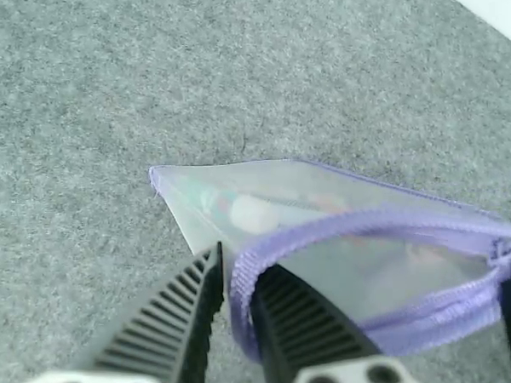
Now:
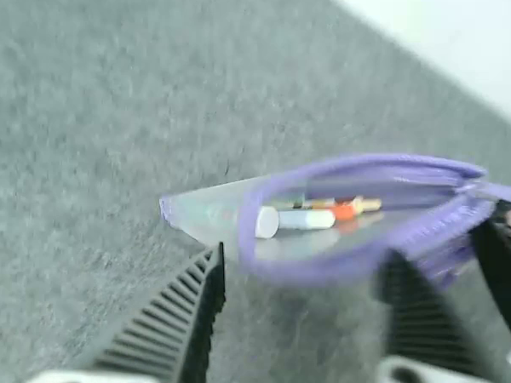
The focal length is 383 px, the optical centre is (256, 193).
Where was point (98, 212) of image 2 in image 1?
[103, 193]
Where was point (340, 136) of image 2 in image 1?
[372, 106]
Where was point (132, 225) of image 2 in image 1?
[140, 207]
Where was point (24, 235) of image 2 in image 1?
[26, 218]
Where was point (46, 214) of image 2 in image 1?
[48, 195]
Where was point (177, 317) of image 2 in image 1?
on the gripper
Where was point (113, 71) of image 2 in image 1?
[118, 32]
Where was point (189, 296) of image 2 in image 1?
on the gripper
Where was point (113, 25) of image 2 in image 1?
out of view
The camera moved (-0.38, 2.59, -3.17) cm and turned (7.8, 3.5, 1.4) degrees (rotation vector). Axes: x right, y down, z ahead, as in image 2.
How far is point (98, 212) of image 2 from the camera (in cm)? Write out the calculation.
In image 1: (103, 193)
Lens distortion: small
With the camera's turn undone = (103, 193) rotated by (-7.8, -3.5, -1.4) degrees = (74, 250)
Disparity in y = 250 - 212 = 38 px
Pixels from centre = 250 - 193 = 57 px
Depth = (focal length × move down - pixels from centre × move ahead) / disparity = (383 × 2.59 - 57 × (-3.17)) / 38 = (991.97 - (-180.69)) / 38 = 1172.66 / 38 = 30.9 cm
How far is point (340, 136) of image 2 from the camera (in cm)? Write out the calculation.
In image 1: (372, 106)
Lens distortion: small
With the camera's turn undone = (372, 106) rotated by (-7.8, -3.5, -1.4) degrees = (343, 158)
Disparity in y = 158 - 136 = 22 px
Pixels from centre = 158 - 193 = -35 px
Depth = (focal length × move down - pixels from centre × move ahead) / disparity = (383 × 2.59 - (-35) × (-3.17)) / 22 = (991.97 - 110.95) / 22 = 881.02 / 22 = 40.0 cm
